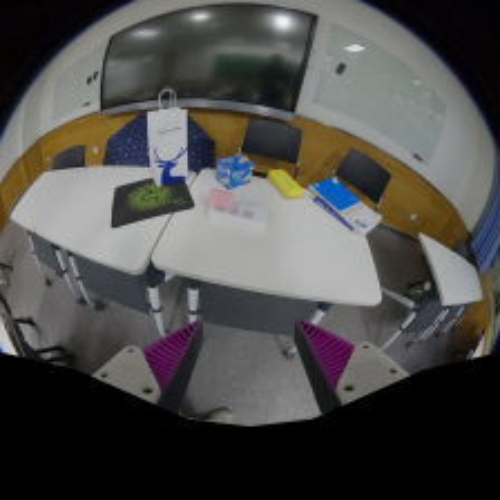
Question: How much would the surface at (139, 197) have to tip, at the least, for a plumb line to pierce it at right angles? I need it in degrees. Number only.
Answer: 1

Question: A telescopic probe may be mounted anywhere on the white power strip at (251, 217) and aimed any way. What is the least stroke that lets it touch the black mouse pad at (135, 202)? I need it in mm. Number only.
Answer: 72

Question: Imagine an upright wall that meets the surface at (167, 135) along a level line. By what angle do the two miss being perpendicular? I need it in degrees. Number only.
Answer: 85

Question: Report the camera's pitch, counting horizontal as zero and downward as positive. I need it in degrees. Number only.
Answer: 51

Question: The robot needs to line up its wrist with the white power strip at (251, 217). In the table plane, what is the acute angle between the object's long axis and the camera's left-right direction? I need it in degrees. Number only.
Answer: 2

